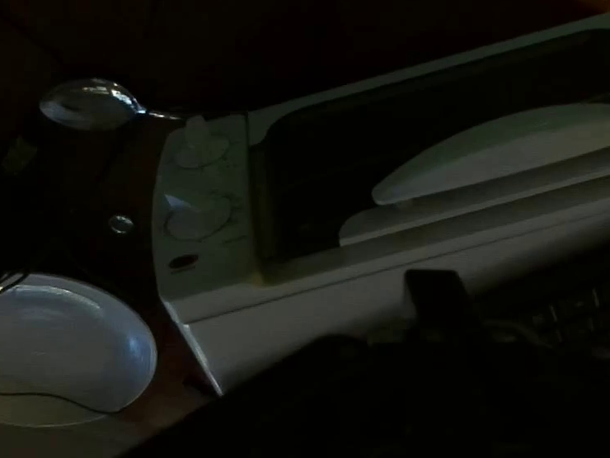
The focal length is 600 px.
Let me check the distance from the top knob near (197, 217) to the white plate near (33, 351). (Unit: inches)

Approximately 13.0 inches.

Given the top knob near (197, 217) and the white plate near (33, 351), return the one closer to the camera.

That's the top knob.

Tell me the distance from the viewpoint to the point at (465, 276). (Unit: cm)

Depth: 33.1 centimetres.

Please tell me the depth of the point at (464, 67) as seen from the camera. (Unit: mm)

Close to 434 millimetres.

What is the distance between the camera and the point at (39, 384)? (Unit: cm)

60.8 centimetres, roughly.

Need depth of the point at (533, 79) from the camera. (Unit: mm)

Its depth is about 404 millimetres.

